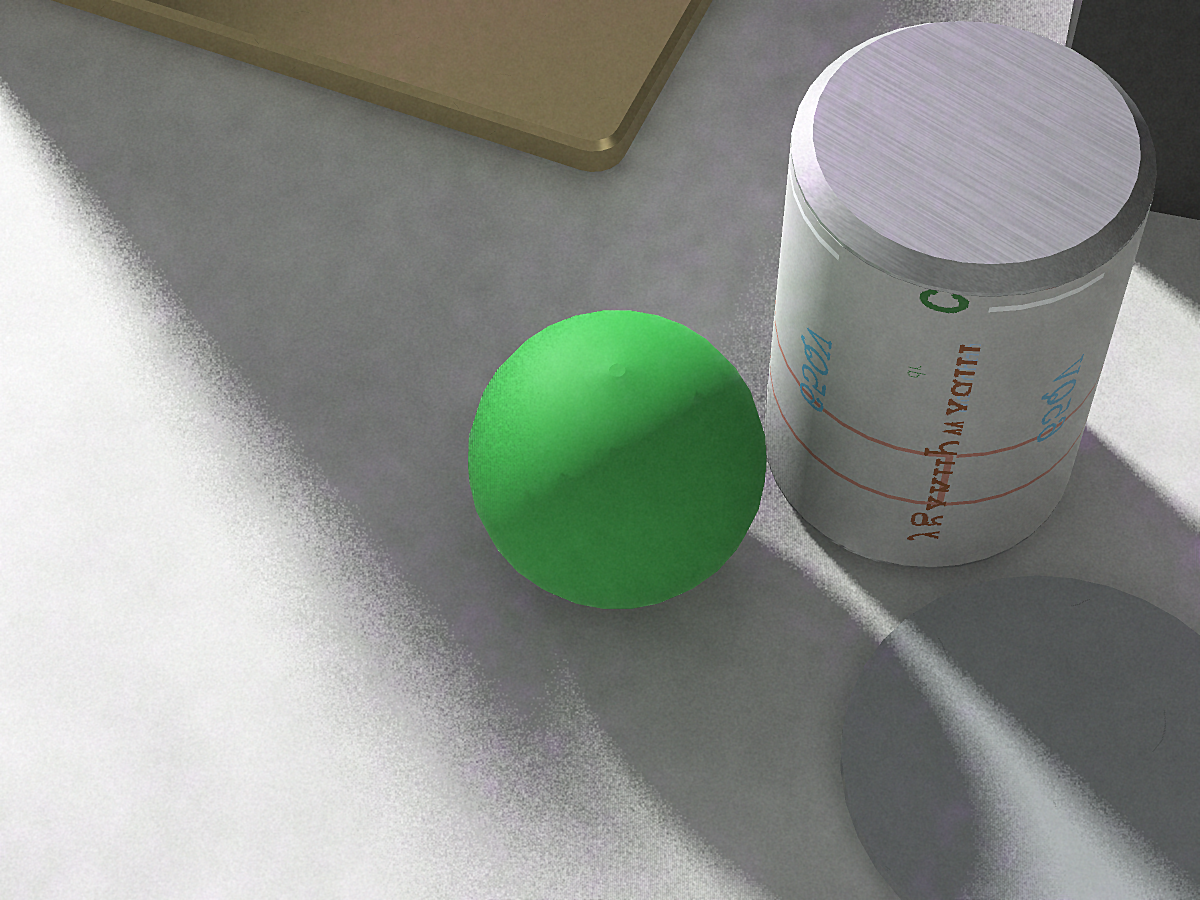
[request] How far off is the can at [949, 287] from whoever took this picture, in cm?
[reply] about 43.7 cm
[request] From the camera, how far is the ball at [617, 459], in cm?
[reply] about 46.9 cm
[request] In this picture, how far from the camera is point [166, 807], in cm?
[reply] about 49.1 cm
[request] How much depth separates point [109, 573] from point [384, 26], in cm?
[reply] about 8.4 cm
